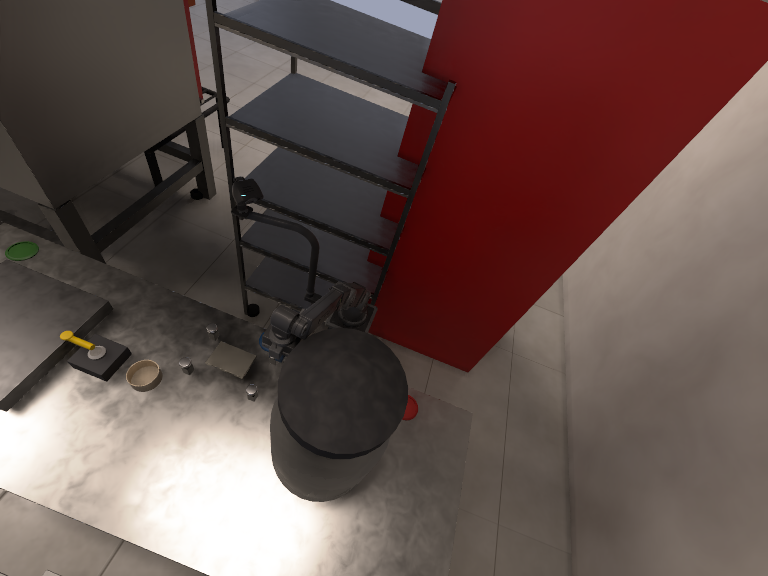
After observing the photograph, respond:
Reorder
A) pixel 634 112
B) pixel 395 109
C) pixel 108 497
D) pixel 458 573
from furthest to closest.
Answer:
pixel 395 109
pixel 458 573
pixel 634 112
pixel 108 497

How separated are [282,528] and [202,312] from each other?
34.32 inches

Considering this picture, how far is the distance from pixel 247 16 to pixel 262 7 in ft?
0.421

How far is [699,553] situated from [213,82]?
18.213 ft

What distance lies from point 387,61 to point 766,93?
2241 millimetres

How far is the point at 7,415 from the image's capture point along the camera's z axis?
114.6 centimetres

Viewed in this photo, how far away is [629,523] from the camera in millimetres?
1796

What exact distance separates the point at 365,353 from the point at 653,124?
4.068 feet

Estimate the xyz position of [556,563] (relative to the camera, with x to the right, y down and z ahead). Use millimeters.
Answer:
(971, 1550, 2036)

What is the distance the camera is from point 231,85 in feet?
14.178

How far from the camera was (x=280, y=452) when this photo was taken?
0.972 metres

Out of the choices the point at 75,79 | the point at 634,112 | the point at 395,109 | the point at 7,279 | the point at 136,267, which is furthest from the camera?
the point at 395,109

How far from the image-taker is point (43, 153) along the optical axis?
1.686 meters

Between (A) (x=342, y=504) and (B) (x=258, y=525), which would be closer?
(B) (x=258, y=525)

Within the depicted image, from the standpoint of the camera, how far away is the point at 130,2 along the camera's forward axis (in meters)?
1.805

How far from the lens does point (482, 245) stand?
1798 millimetres

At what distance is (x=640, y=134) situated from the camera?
1.258 metres

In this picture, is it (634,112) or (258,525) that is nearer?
(258,525)

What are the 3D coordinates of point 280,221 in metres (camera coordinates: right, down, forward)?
(-0.384, -0.247, 1.343)

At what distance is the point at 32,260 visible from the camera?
4.850ft

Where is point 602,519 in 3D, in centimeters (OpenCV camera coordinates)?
(118.6, 125.7, 196.4)

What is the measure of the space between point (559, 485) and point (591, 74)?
2301mm

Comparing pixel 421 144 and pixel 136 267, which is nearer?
pixel 421 144
